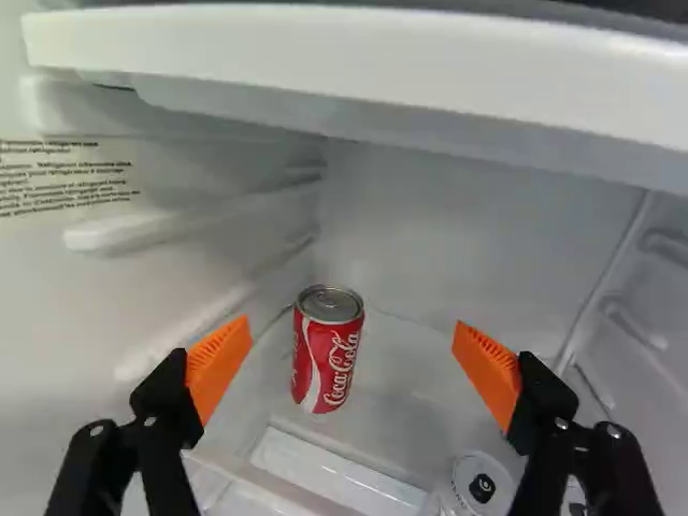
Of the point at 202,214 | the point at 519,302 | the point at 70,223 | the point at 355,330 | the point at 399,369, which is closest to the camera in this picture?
the point at 70,223

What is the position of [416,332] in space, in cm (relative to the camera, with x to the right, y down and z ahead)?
(9.5, 9.8, 39.4)

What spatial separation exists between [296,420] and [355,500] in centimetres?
12.5

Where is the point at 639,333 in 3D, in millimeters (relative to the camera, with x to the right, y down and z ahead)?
(288, 66, 252)

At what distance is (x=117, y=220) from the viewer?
5.11 inches

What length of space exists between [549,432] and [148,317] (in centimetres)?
21.8

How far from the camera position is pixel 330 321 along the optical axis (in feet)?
0.64

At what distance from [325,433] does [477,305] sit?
11.16 inches

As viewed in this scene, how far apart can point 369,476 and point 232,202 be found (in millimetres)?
373

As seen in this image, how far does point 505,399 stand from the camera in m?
0.12

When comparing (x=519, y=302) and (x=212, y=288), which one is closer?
(x=212, y=288)

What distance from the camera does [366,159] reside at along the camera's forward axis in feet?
1.07

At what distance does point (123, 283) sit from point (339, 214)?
0.26 metres

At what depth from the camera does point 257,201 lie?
230 millimetres

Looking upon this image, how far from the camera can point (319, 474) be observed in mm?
336

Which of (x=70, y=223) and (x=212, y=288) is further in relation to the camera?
(x=212, y=288)

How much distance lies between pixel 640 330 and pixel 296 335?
1.115 ft

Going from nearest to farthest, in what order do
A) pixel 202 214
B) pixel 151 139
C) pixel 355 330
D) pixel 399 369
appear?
pixel 151 139 → pixel 202 214 → pixel 355 330 → pixel 399 369

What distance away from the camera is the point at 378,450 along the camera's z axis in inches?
14.13

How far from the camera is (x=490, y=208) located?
308 mm

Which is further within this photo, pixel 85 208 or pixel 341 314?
pixel 341 314

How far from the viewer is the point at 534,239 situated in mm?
306

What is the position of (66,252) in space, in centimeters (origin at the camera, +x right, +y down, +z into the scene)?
(-13.1, -0.8, 11.3)
